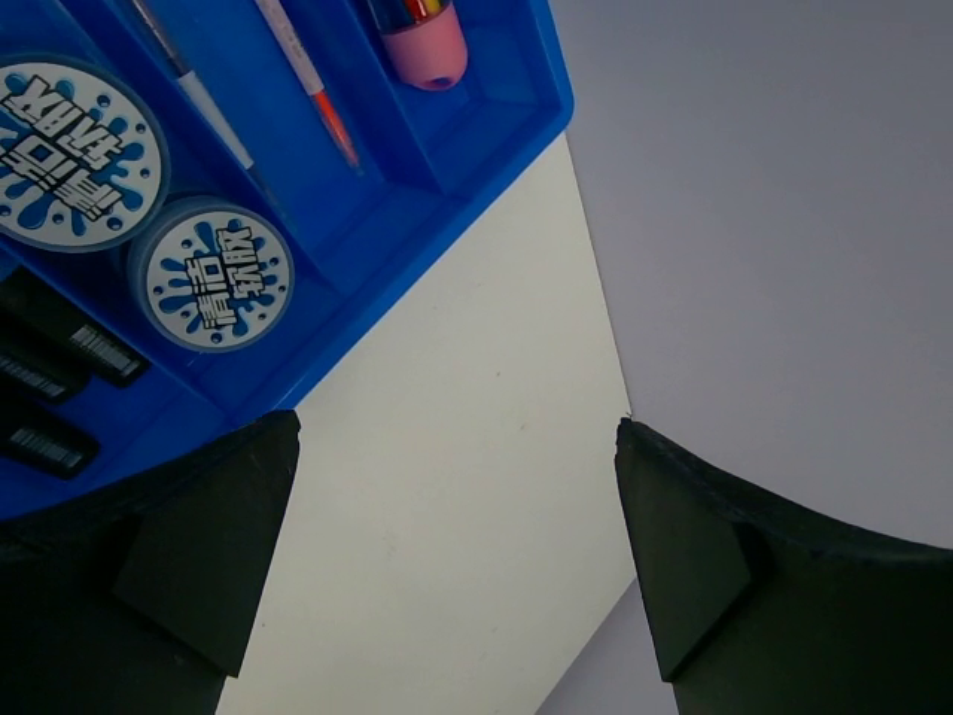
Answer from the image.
How wide does the hand have to open to take the discs near (219, 276), in cm? Tell me briefly.
Answer:
6.3 cm
How far does the tray near (432, 224) lie from the point of view of this shot, in cm? Tell me briefly.
Answer:
Roughly 31.3 cm from the viewpoint.
Which sits further from the lens, the discs near (219, 276) or the orange stick near (325, 110)? Tell me briefly.
Answer:
The more distant is the orange stick.
